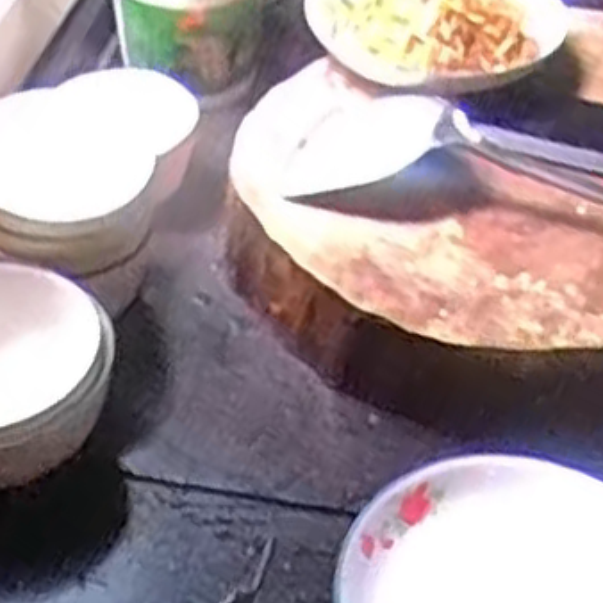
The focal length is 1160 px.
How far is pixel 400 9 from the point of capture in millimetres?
826

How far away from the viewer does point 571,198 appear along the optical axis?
74.6 cm

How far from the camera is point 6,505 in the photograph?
2.064ft

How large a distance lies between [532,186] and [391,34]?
155mm

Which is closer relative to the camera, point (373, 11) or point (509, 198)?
point (509, 198)

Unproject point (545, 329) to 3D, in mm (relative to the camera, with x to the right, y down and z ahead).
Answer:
(142, 16, 671)

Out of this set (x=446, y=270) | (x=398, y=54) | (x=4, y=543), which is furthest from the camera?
(x=398, y=54)

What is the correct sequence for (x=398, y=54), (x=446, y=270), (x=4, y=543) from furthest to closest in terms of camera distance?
(x=398, y=54) > (x=446, y=270) > (x=4, y=543)

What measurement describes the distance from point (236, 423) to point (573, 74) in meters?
0.36

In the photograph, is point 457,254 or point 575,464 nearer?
point 575,464

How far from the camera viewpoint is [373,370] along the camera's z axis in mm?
716

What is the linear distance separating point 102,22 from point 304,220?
0.998ft

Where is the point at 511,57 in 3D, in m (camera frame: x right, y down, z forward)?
(0.149, -0.172, 0.827)

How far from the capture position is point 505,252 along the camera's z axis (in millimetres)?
717

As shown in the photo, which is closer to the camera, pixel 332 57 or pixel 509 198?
pixel 509 198

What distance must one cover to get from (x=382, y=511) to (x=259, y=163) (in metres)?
0.25

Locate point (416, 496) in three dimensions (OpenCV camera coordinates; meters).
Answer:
(0.065, 0.110, 0.646)

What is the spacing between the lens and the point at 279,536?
2.132ft

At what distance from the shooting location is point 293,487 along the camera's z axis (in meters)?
0.68

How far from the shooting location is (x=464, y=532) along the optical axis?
62.8 cm

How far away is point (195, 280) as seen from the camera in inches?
31.01

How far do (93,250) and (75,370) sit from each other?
8.0 centimetres

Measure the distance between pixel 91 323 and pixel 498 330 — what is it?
0.765 ft
